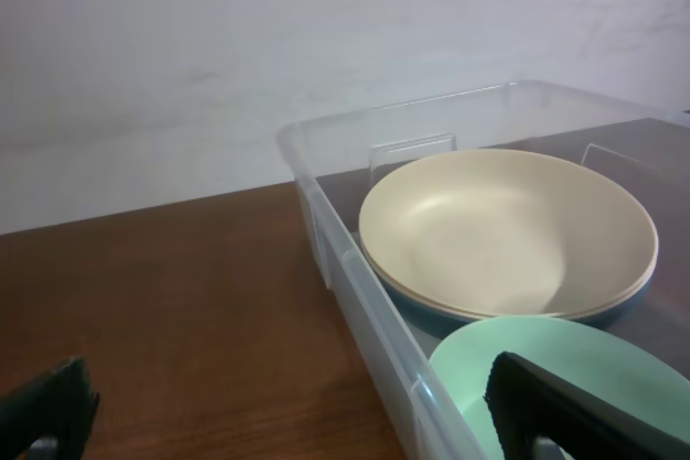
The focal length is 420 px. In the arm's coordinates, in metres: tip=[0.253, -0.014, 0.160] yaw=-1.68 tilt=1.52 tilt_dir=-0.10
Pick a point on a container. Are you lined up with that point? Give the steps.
Container: pixel (635, 141)
Where the gripper would land if it went straight down: below the image
Gap right in the image ≈ 0.261 m
Gap up in the image ≈ 0.252 m
Image right, in the arm's axes = (cos(yaw), sin(yaw)) = (cos(-1.68), sin(-1.68)) = (-0.109, -0.994)
Image up, in the arm's axes = (-sin(yaw), cos(yaw)) = (0.994, -0.109)
Move = gap right · image right + gap up · image up = 0.261 · (-0.109, -0.994) + 0.252 · (0.994, -0.109) = (0.222, -0.287) m
Goal = tip + move = (0.253, -0.014) + (0.222, -0.287) = (0.475, -0.301) m
Distance to move = √(0.222² + (-0.287)²) = 0.363 m
Lined up (within 0.02 m)? 0.363 ≥ 0.02, so no
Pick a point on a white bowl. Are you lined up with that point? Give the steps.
White bowl: pixel (505, 234)
Where the gripper would land if it went straight down: below the image
Gap right in the image ≈ 0.170 m
Gap up in the image ≈ 0.255 m
Image right, in the arm's axes = (cos(yaw), sin(yaw)) = (cos(-1.68), sin(-1.68)) = (-0.109, -0.994)
Image up, in the arm's axes = (-sin(yaw), cos(yaw)) = (0.994, -0.109)
Move = gap right · image right + gap up · image up = 0.170 · (-0.109, -0.994) + 0.255 · (0.994, -0.109) = (0.235, -0.197) m
Goal = tip + move = (0.253, -0.014) + (0.235, -0.197) = (0.488, -0.211) m
Distance to move = √(0.235² + (-0.197)²) = 0.307 m
Lined up (within 0.02 m)? 0.307 ≥ 0.02, so no
